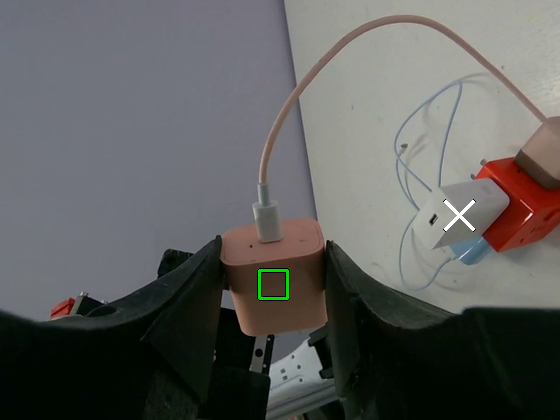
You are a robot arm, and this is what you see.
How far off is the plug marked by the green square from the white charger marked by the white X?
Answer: 186 millimetres
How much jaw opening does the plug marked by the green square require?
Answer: 38 millimetres
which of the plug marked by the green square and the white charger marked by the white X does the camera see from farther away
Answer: The white charger
